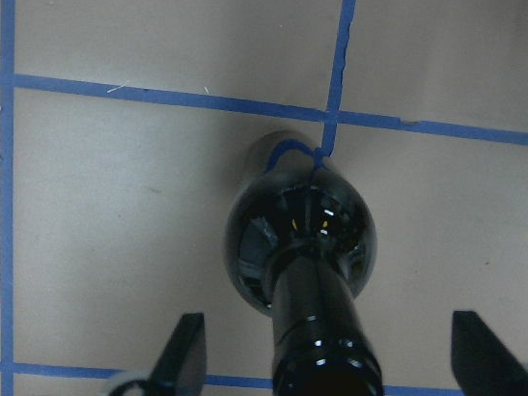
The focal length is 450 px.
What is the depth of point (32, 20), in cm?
31.9
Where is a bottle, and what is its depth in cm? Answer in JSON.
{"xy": [300, 253], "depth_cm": 16.5}
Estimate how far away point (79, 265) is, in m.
0.360
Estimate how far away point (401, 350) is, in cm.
39.6
